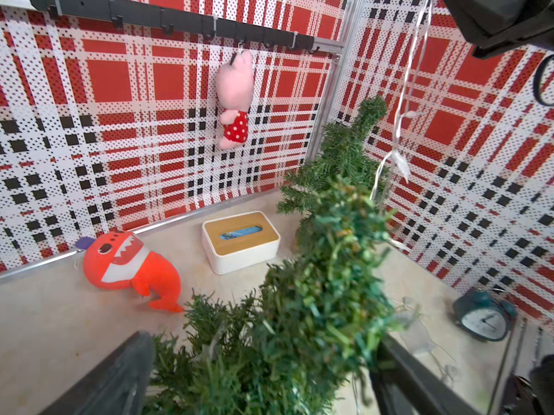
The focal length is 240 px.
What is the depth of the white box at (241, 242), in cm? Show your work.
Physical span ≈ 13.3 cm
Endpoints: (233, 215), (249, 265)
Apparent span = sqrt((249 - 233)^2 + (265 - 215)^2) = 52 px
Depth = focal length * physical span / apparent span = 240 * 13.3 / 52 = 61.4 cm
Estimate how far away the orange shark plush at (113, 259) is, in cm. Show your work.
Physical span ≈ 22.0 cm
Endpoints: (76, 245), (180, 285)
Apparent span = sqrt((180 - 76)^2 + (285 - 245)^2) = 111 px
Depth = focal length * physical span / apparent span = 240 * 22.0 / 111 = 47.6 cm
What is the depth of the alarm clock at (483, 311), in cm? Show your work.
Physical span ≈ 9.3 cm
Endpoints: (473, 335), (491, 297)
Apparent span = sqrt((491 - 473)^2 + (335 - 297)^2) = 42 px
Depth = focal length * physical span / apparent span = 240 * 9.3 / 42 = 53.1 cm
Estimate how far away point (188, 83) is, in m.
0.552
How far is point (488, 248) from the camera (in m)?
0.629
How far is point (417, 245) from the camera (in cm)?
76.5
